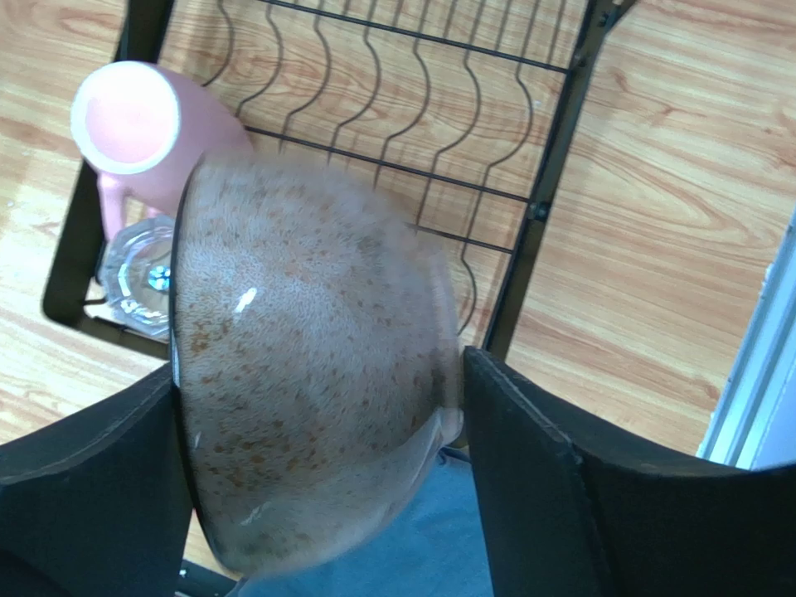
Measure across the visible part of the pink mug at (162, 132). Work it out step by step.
True size ≈ 8.4 cm
Edge pixels: (86, 160), (227, 109)
Size in the image = √((227 − 86)² + (160 − 109)²) = 150 px
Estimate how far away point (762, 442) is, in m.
0.388
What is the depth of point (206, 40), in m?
0.396
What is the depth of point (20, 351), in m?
0.415
